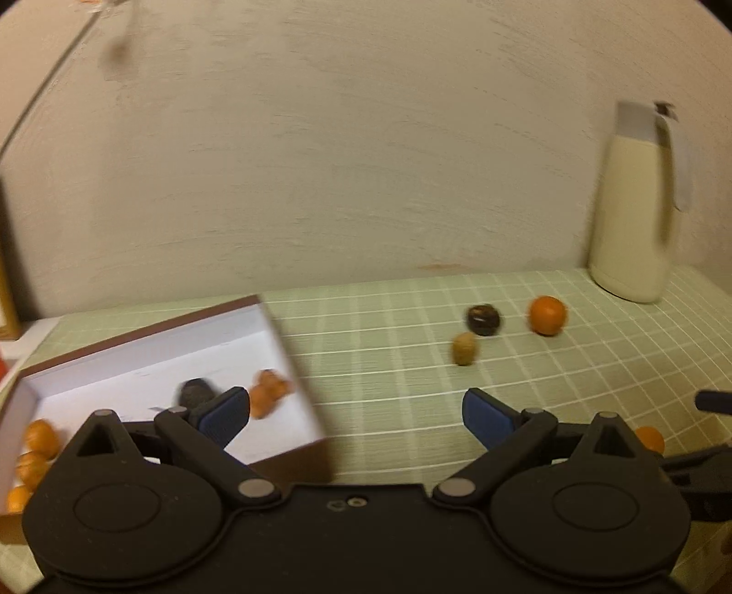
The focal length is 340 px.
how far apart the brown box at pixel column 137, row 360 and the jug at pixel column 635, row 206
No need to be exact. 62 centimetres
What is the direct line distance between the surface at column 468, row 294 and the dark fruit at pixel column 197, row 392? No need to be exact. 32 centimetres
Quick one: depth of the jug at pixel column 635, row 206? No need to be exact. 31 centimetres
